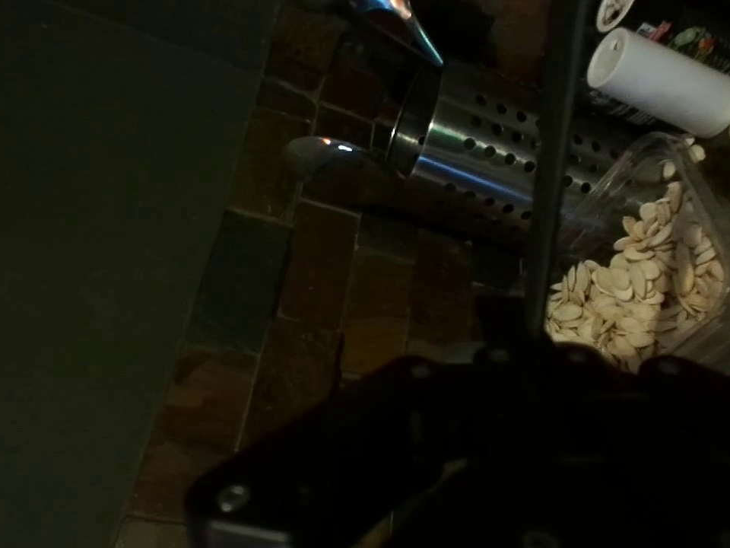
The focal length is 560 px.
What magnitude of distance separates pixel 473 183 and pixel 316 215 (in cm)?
12.0

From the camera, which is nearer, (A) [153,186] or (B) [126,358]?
(B) [126,358]

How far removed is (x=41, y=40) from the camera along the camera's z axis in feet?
1.396

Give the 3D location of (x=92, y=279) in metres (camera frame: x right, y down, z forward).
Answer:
(-0.166, 0.004, 0.351)

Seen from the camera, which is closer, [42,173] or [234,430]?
[234,430]

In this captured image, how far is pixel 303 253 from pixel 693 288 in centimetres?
25.0

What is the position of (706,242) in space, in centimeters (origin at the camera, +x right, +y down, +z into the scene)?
(18.2, -1.7, 28.8)

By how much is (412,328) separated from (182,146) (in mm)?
214

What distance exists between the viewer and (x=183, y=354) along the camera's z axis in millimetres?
345

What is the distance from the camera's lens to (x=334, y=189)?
0.400 m

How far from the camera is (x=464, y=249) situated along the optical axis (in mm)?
453

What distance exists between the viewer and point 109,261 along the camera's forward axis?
0.360 meters

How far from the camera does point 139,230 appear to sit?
0.376 metres

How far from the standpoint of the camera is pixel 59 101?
40.6cm

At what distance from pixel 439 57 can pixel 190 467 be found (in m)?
0.303

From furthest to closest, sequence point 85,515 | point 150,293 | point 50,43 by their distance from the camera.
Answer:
point 50,43, point 150,293, point 85,515

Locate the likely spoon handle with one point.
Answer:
(554, 164)

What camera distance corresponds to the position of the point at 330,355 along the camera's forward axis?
1.217ft
